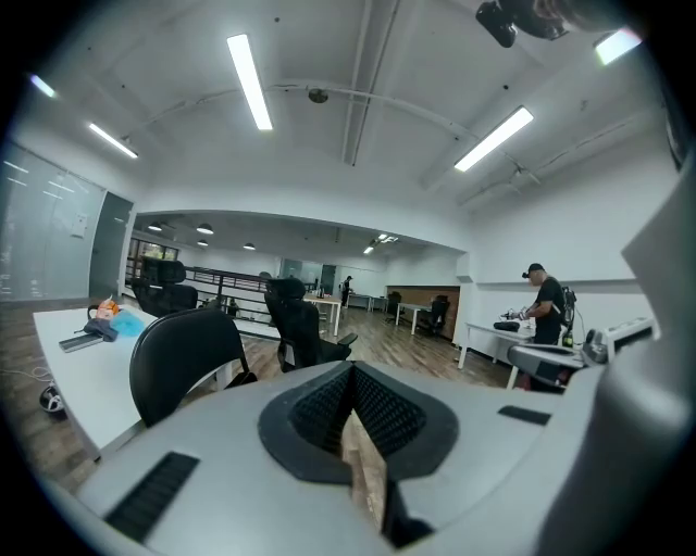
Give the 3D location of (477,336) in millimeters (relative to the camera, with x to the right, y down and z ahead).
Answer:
(2685, 1187, 2911)

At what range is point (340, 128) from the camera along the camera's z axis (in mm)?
2118

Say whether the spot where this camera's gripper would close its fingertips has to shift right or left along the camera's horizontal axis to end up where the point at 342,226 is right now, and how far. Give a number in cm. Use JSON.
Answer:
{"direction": "left", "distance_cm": 18.1}

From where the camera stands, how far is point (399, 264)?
19.287 feet

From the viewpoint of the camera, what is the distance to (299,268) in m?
5.36

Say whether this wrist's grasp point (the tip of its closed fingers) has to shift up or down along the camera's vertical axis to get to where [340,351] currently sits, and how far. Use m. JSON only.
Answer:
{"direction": "down", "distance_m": 0.581}

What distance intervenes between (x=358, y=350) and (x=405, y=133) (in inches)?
144.56

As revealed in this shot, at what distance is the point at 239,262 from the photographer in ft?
15.52

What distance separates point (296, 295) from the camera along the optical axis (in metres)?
0.97

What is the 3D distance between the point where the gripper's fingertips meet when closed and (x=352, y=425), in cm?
141.7

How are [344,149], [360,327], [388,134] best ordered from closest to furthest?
[388,134], [344,149], [360,327]

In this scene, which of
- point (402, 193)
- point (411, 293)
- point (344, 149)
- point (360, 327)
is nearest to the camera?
point (344, 149)

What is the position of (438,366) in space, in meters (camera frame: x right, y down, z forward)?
(1.397, 1.383, 2.290)

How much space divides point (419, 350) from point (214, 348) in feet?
11.10

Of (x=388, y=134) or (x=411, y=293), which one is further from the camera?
(x=411, y=293)

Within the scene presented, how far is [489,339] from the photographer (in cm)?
259.8

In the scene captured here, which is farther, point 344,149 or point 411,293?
point 411,293

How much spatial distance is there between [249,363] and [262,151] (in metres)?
3.71

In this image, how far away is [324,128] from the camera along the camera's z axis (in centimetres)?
212.8

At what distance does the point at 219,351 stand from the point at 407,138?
10.830 ft

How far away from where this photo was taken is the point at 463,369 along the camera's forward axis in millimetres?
2140

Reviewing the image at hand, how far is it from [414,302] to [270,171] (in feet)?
18.01

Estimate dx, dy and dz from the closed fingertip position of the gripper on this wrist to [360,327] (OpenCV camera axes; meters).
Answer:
(0.244, 1.254, 4.359)

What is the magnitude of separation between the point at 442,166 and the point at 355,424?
372.4cm

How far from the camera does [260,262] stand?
489.7 centimetres

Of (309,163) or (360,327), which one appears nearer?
(309,163)

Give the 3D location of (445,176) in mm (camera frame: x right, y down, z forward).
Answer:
(1655, -1840, 2402)
